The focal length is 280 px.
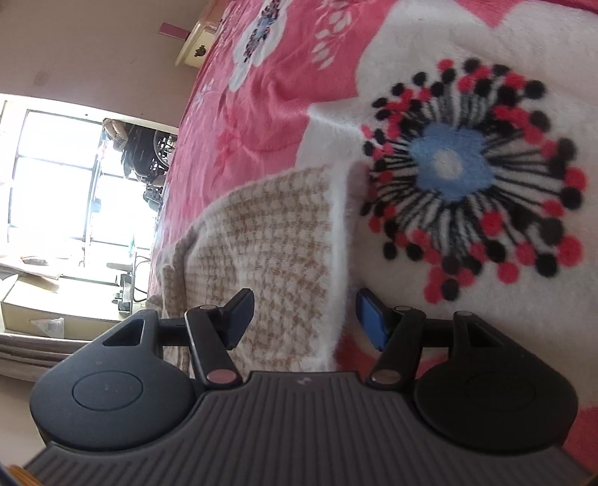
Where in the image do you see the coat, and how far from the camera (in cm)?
[284,261], 20.2 cm

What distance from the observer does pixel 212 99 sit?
50.3 cm

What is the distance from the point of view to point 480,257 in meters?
0.10

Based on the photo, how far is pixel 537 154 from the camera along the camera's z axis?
3.28 inches

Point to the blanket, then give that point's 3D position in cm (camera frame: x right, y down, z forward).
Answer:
(291,74), at (-1.4, -16.8, 25.7)

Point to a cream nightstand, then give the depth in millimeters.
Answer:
(200, 45), 1042 millimeters

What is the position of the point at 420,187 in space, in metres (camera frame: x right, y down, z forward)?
(0.058, -0.025, 0.132)

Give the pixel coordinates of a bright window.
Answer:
[56, 179]

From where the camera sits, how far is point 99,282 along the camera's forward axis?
2.23 m

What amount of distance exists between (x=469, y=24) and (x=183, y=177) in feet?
1.92

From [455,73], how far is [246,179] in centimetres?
23.0

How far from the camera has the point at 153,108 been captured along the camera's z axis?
4.559 feet

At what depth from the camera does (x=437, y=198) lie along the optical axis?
124 millimetres

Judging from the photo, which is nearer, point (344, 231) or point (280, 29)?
point (344, 231)

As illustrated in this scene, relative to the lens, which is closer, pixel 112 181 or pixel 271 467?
pixel 271 467

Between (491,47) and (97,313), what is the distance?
251.4 cm

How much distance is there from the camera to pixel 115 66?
1.15 meters

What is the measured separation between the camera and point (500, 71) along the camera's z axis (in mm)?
94

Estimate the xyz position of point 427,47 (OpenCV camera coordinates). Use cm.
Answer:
(7.5, -11.7, 13.1)

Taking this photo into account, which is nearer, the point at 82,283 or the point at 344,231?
the point at 344,231

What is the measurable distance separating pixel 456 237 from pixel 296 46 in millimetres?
268
